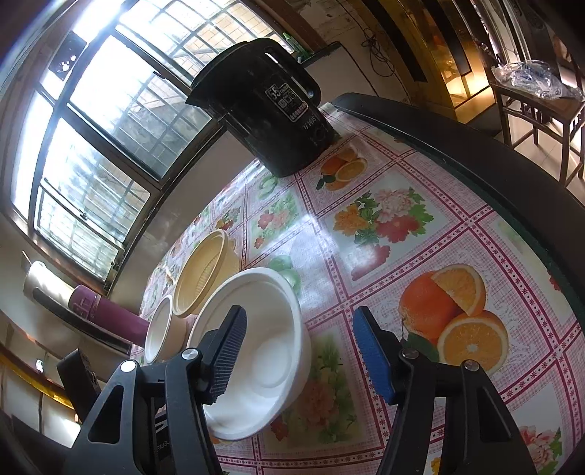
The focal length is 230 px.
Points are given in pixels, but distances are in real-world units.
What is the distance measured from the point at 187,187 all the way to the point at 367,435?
1.357m

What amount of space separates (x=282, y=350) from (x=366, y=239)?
130mm

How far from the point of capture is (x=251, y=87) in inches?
10.39

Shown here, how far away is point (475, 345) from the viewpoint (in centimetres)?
9.8

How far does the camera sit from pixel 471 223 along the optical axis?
138 mm

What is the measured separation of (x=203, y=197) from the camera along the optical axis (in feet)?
4.030

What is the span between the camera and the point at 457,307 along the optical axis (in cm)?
11.9

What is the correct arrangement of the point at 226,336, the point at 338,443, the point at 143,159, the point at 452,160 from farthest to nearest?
the point at 143,159, the point at 452,160, the point at 338,443, the point at 226,336

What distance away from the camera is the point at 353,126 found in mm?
339

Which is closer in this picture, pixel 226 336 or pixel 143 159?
pixel 226 336

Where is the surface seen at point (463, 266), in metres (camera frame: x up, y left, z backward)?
(-0.011, -0.119, -0.129)

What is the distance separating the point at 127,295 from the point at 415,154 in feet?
7.274

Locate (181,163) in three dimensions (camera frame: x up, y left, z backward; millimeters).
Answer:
(540, 719, -1181)

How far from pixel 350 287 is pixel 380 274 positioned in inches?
1.10

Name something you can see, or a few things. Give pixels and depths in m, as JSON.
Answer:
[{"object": "large white bowl", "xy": [256, 351], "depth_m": 0.215}]

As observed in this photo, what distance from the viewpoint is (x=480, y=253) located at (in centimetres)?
12.3

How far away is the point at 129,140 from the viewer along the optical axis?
105.4 centimetres

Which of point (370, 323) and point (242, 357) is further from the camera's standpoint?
point (242, 357)
